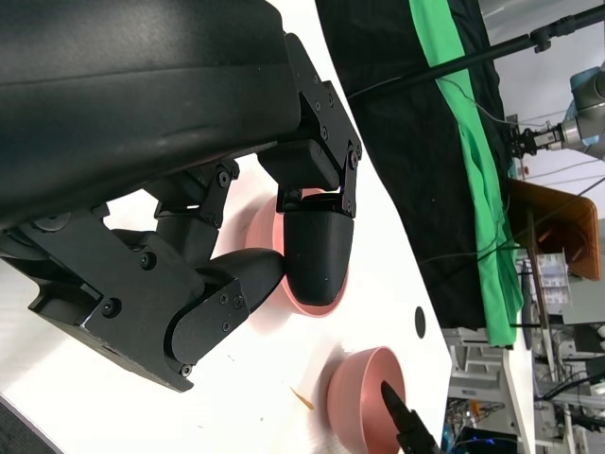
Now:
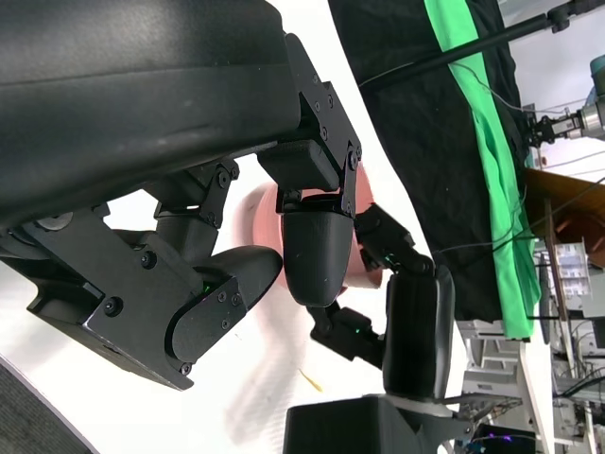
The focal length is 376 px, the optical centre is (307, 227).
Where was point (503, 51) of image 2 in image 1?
[488, 66]
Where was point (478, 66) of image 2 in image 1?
[464, 81]
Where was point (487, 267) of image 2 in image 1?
[471, 276]
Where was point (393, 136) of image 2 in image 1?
[381, 147]
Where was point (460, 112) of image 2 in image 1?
[447, 124]
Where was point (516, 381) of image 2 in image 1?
[499, 387]
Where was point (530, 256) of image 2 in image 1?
[513, 265]
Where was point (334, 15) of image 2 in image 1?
[324, 29]
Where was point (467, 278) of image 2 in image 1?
[452, 287]
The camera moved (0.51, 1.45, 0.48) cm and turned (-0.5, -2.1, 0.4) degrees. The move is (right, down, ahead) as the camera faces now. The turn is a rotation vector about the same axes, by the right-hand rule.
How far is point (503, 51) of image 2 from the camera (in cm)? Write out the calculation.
In image 1: (488, 66)
Lens distortion: small
Corrected for the turn = (488, 66) rotated by (0.5, 2.1, -0.4) degrees = (505, 58)
Parallax in y = 58 − 51 = 7 px, too small to triangulate
Estimated depth ≈ 101.7 cm
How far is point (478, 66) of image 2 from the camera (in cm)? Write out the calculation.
In image 1: (464, 81)
Lens distortion: small
Corrected for the turn = (464, 81) rotated by (0.5, 2.1, -0.4) degrees = (480, 74)
Parallax in y = 74 − 66 = 8 px, too small to triangulate
Estimated depth ≈ 79.6 cm
